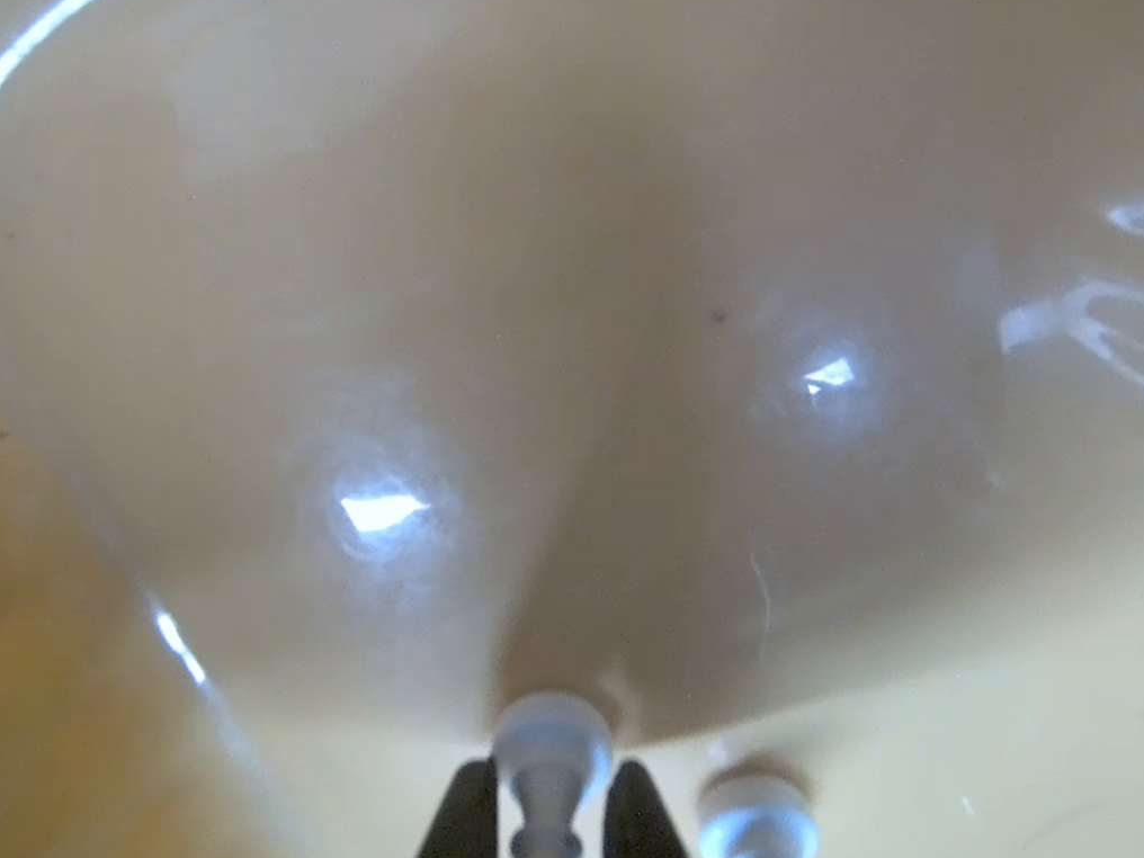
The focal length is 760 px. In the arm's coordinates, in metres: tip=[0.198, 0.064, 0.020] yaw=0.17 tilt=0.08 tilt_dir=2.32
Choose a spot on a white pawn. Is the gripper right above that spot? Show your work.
White pawn: at (552, 731)
Spot straight below the gripper: (549, 805)
Offset right in the picture ≈ 0.000 m
Offset up in the picture ≈ 0.006 m
Picture right, in the arm's axes = (cos(yaw), sin(yaw)) = (cos(0.17), sin(0.17)) = (0.986, 0.169)
Picture up, in the arm's axes = (-sin(yaw), cos(yaw)) = (-0.169, 0.986)
Move = offset right × picture right + offset up × picture up = 0.000 × (0.986, 0.169) + 0.006 × (-0.169, 0.986) = (-0.001, 0.006) m
New position = tip + move = (0.198, 0.064) + (-0.001, 0.006) = (0.197, 0.070) m
Distance to move = √((-0.001)² + 0.006²) = 0.006 m
Lined up (within 0.02 m)? 0.006 < 0.02, so yes
